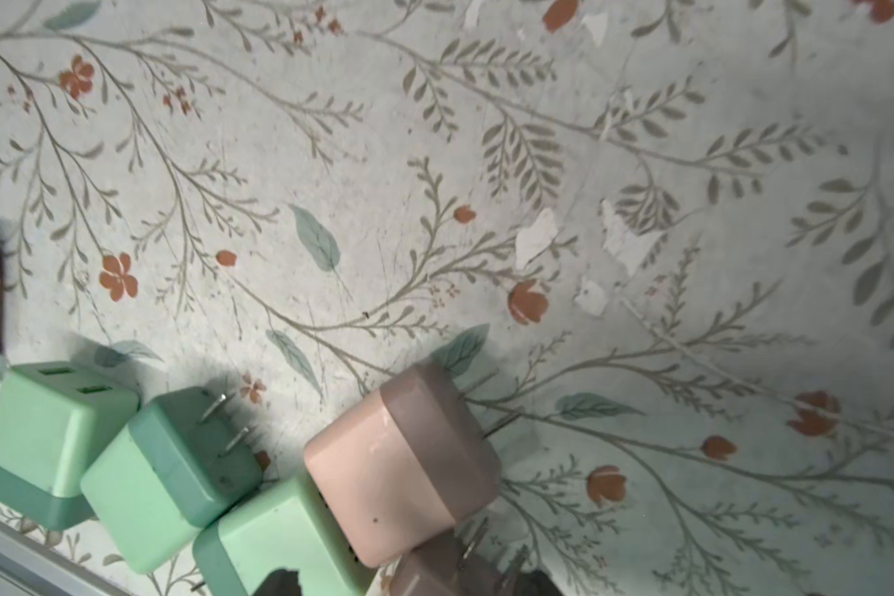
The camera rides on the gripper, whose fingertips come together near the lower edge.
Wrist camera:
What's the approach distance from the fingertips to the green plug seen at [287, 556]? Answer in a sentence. The forward distance from the fingertips along the gripper's pointing direction to the green plug seen at [287, 556] is 2.8 centimetres.
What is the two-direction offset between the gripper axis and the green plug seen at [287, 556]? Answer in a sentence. To center the green plug seen at [287, 556] on the tool axis, the gripper moves 3.9 centimetres left and 2.4 centimetres down.
